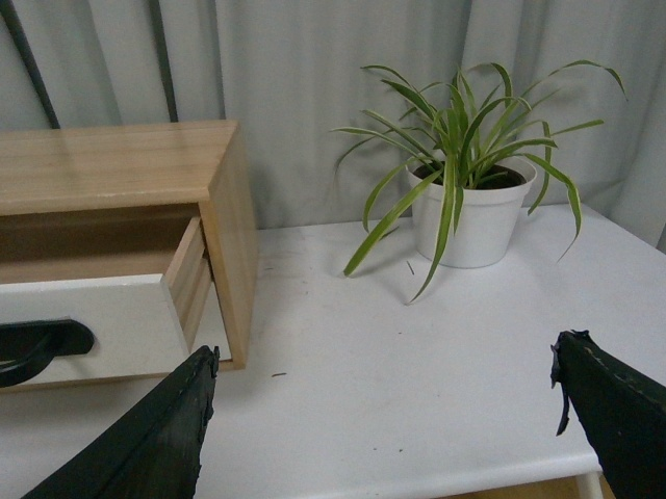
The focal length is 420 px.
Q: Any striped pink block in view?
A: nope
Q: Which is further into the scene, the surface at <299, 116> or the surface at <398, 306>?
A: That would be the surface at <299, 116>.
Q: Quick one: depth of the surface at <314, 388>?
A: 42.6 cm from the camera.
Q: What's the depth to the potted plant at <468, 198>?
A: About 53.4 cm.
